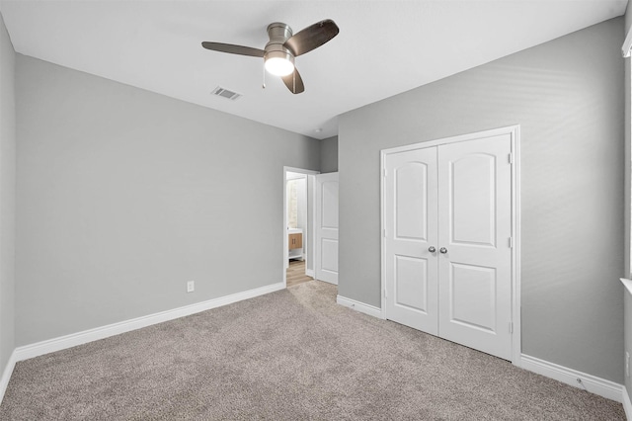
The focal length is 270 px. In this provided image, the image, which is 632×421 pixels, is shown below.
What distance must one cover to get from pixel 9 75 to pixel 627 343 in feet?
16.1

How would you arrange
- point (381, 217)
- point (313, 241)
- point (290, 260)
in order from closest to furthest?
point (381, 217) → point (313, 241) → point (290, 260)

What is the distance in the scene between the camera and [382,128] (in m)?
3.30

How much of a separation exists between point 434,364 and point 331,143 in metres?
3.75

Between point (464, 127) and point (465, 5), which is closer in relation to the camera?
point (465, 5)

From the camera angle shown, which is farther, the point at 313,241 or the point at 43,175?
the point at 313,241

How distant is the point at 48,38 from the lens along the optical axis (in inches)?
84.4

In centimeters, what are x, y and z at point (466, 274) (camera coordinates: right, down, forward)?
(146, 62, 262)

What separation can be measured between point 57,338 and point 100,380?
34.4 inches

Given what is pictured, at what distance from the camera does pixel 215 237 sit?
367 cm

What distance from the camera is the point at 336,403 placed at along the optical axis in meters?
1.85

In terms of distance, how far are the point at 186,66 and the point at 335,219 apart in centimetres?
309

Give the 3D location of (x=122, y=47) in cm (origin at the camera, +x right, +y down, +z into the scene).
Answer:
(-162, -136, 227)

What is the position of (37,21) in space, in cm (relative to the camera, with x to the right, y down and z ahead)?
(-202, -137, 196)

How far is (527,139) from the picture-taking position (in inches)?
89.3

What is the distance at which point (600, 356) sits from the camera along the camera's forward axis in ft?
6.39

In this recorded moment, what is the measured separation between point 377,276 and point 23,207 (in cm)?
357

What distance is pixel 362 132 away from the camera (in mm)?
3510

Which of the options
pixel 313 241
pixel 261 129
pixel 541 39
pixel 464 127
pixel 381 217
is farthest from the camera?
pixel 313 241

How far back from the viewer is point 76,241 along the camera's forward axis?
2633 mm

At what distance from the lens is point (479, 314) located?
2525mm

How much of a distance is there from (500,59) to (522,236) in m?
1.57

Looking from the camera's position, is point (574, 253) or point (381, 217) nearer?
point (574, 253)
